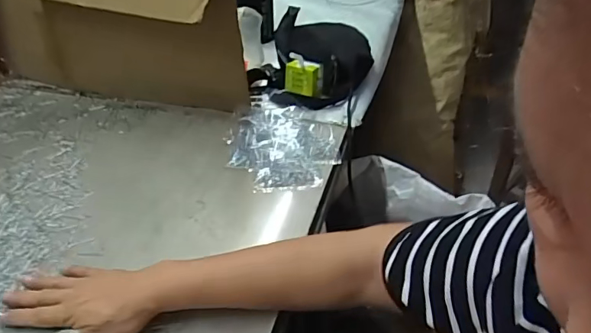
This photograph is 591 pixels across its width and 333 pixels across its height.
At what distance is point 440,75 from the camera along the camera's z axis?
5.540 ft

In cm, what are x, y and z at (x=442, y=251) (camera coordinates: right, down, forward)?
(11.2, 6.5, 35.5)

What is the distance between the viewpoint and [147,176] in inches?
25.88

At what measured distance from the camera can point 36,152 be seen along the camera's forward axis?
720mm

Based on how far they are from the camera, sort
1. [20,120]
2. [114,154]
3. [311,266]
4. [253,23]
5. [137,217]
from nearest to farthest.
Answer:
[311,266], [137,217], [114,154], [20,120], [253,23]

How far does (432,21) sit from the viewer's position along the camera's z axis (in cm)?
163.1

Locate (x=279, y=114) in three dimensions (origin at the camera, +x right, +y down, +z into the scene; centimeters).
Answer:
(-2.5, -8.4, 76.2)

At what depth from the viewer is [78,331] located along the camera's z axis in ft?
1.460

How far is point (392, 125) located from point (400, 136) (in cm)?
5.9

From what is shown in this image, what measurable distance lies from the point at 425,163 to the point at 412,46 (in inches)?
17.79

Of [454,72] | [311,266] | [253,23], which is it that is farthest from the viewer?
[454,72]

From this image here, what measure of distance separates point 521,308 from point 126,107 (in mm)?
728

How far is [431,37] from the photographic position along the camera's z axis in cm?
163.3

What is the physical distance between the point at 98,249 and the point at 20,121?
383 millimetres

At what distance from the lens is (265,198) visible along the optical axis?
2.059 ft

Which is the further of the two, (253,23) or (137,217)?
(253,23)

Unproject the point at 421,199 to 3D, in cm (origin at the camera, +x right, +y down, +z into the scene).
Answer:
(21.4, 5.7, 79.8)

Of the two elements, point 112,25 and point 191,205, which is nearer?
point 191,205

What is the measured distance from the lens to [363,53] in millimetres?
889

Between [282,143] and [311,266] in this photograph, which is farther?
[282,143]

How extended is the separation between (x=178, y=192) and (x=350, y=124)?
11.94 inches

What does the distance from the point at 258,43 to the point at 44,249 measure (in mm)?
579

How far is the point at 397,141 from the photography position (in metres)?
1.716
